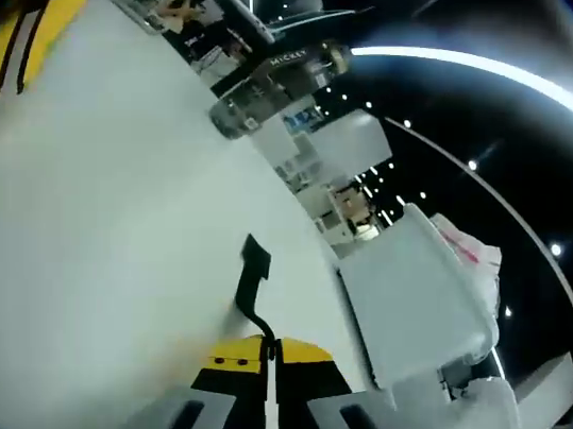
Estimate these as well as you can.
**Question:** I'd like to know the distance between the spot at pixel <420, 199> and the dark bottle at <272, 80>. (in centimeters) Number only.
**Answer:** 546.4

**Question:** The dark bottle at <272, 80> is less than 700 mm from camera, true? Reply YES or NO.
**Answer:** YES

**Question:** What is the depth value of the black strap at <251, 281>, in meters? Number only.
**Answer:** 0.177

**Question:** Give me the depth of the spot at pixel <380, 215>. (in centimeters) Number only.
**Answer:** 533.2

